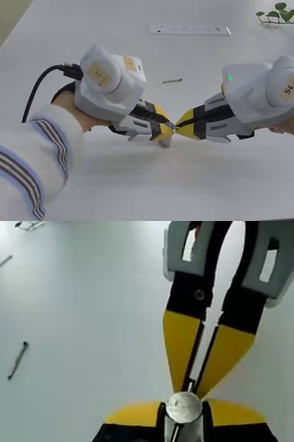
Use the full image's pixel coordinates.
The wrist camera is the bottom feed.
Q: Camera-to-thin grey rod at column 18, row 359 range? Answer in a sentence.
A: Its depth is about 237 mm.
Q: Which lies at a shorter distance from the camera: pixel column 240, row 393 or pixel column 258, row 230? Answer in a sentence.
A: Pixel column 258, row 230 is nearer the lens.
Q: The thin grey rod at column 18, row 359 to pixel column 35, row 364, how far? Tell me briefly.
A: approx 24 mm
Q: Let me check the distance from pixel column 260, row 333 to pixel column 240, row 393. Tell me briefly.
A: Roughly 81 mm.
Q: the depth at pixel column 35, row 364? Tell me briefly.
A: 234 mm, roughly.
